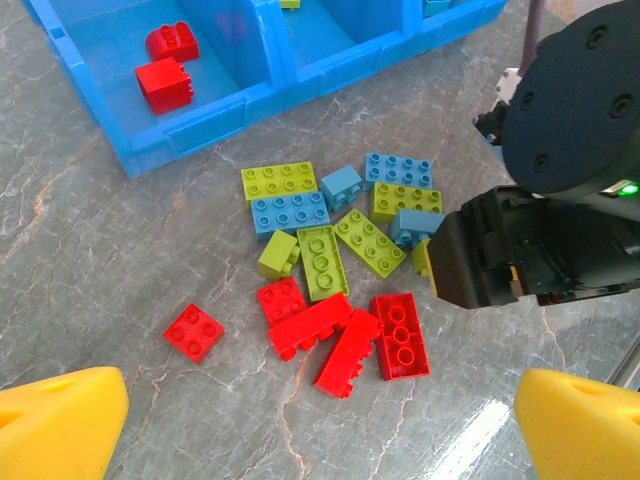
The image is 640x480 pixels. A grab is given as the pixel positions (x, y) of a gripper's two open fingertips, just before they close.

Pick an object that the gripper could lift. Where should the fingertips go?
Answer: [[169, 313], [223, 357]]

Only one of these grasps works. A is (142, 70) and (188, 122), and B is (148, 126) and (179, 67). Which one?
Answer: A

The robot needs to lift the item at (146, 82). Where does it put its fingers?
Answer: [[137, 80], [204, 94]]

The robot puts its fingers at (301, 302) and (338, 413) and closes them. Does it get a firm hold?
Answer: Yes

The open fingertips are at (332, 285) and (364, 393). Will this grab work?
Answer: Yes

